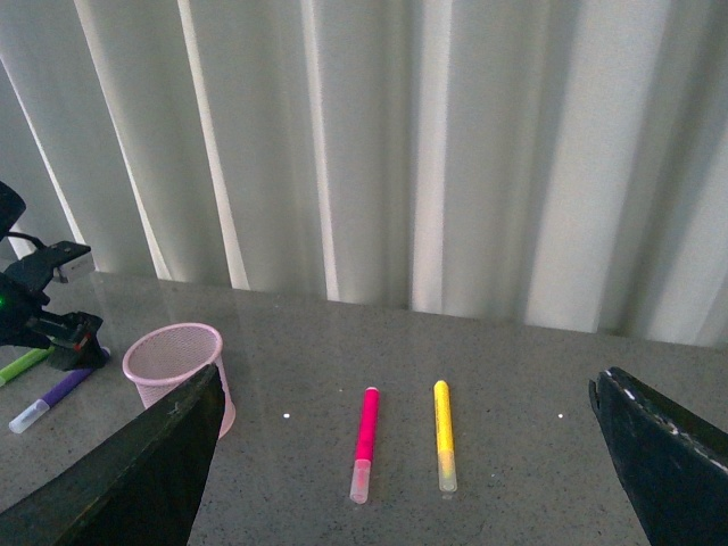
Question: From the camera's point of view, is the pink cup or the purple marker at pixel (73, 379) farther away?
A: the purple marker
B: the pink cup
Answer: A

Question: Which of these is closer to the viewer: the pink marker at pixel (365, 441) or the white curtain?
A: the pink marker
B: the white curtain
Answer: A

